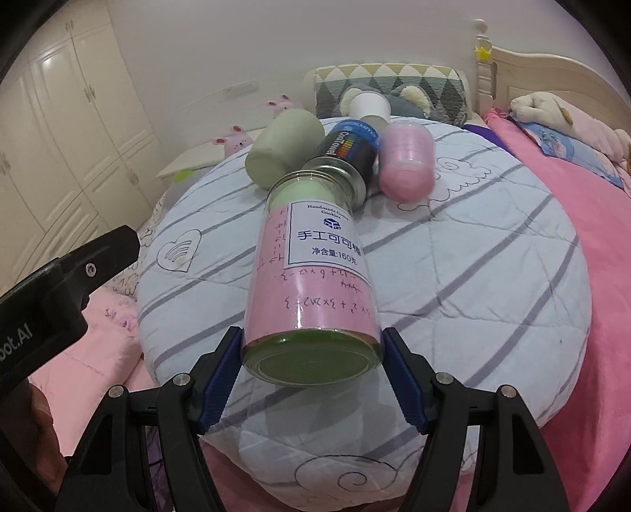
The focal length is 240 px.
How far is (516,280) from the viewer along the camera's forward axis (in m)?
0.136

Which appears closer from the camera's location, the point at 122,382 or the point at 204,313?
the point at 204,313

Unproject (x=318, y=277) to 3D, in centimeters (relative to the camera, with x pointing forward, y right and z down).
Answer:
(9.9, 0.3, 0.3)

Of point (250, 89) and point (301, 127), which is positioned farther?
point (250, 89)

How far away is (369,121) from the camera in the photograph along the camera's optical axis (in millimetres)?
283

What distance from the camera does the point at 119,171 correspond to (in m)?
1.261

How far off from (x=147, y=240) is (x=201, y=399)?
1.370 meters

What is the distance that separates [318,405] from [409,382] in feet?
0.220

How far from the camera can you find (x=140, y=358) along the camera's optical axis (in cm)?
47.0

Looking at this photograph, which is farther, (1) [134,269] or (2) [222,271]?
(1) [134,269]

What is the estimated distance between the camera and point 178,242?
9.92 inches

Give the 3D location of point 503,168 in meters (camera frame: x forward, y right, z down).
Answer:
(0.227, 0.256, -0.135)

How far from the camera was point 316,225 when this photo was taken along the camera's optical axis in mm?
119

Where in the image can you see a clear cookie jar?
(311, 252)

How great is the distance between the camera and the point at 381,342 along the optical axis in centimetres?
9.8

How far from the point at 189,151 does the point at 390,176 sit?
69.13 inches

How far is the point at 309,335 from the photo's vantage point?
0.278 ft
